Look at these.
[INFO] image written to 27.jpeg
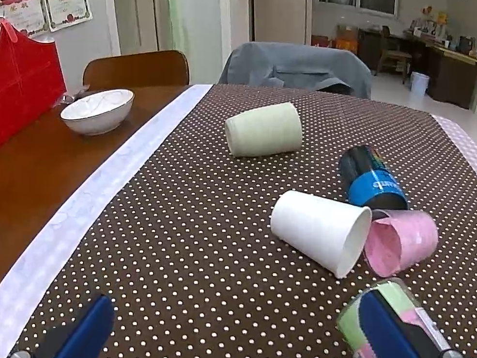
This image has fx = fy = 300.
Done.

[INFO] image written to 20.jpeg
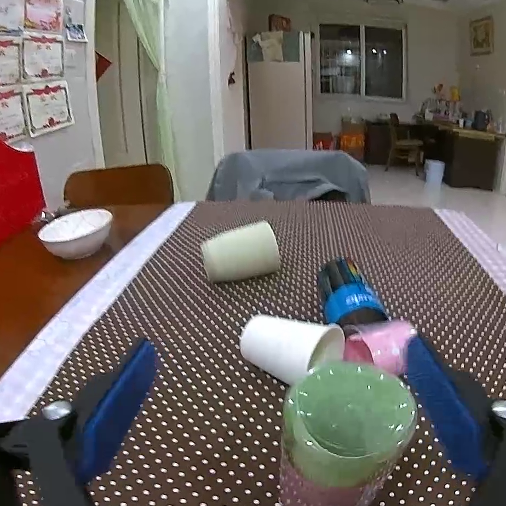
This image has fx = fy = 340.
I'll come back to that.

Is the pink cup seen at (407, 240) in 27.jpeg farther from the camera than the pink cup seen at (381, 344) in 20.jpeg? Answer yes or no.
No
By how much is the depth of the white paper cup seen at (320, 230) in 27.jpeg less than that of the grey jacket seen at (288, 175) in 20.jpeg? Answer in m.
0.787 meters
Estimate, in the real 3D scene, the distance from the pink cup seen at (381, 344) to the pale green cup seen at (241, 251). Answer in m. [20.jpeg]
~0.251 meters
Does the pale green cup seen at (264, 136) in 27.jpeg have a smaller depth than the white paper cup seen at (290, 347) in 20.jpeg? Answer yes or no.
No
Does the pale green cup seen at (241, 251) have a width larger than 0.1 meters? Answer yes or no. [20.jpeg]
No
